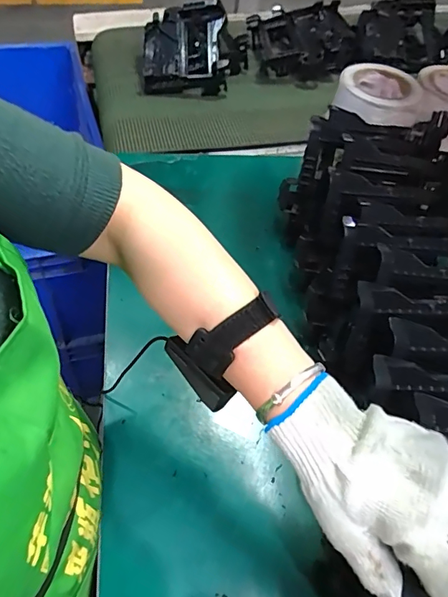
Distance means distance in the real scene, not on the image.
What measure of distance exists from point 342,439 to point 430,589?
0.098 meters

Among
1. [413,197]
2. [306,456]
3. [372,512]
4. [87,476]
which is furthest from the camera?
[413,197]

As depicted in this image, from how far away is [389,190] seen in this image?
561 mm

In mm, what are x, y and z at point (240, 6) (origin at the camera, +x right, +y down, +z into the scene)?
(37, -690, 1130)

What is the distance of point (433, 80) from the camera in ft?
2.277

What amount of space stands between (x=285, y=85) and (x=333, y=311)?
0.656 m

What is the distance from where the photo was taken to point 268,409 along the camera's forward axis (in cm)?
31.7

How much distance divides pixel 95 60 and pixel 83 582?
105.3 cm

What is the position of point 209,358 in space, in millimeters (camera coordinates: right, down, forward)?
(-11, 45, 336)

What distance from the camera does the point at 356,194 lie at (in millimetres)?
553

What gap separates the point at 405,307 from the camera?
0.446 metres

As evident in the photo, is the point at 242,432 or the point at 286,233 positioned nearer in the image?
the point at 242,432

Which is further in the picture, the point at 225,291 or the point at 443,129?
the point at 443,129

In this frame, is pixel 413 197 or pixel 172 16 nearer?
pixel 413 197

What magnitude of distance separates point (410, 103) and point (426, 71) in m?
0.110

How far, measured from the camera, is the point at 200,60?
0.933m

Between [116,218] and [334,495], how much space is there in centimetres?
23.7

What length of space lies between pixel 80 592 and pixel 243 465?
19.1cm

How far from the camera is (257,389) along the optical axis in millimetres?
319

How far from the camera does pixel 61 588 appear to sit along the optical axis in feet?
1.177

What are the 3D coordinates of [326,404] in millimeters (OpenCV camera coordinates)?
(71, 74, 314)

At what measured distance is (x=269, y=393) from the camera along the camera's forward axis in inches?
12.40

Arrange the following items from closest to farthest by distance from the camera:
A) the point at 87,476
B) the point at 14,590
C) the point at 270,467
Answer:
the point at 14,590
the point at 87,476
the point at 270,467
